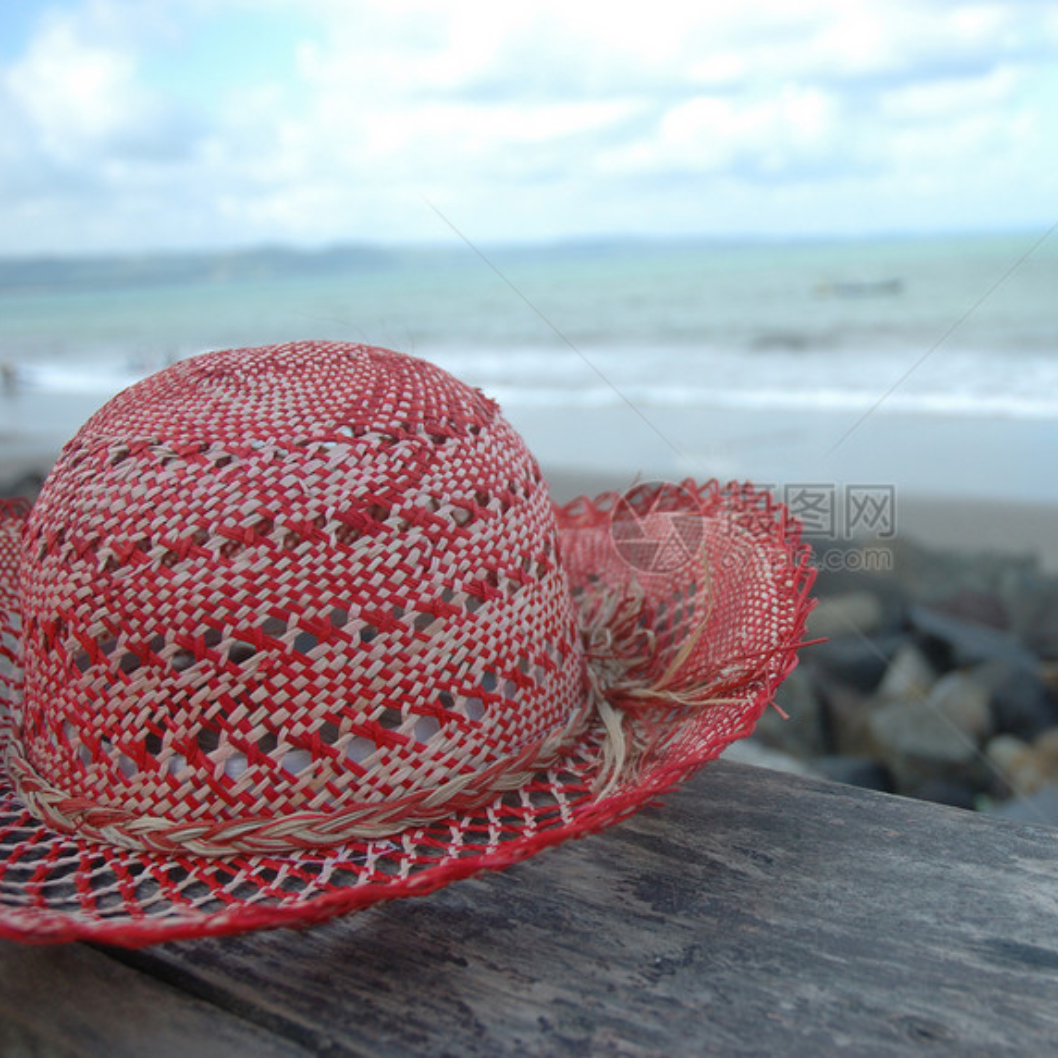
1. Tell me the distance from the camera to the hat crown.
1) 70.1 cm
2) 49.1 cm
2
2. width of the hat crown?
1) 8.5 cm
2) 81.5 cm
3) 38.3 cm
4) 18.0 cm
4
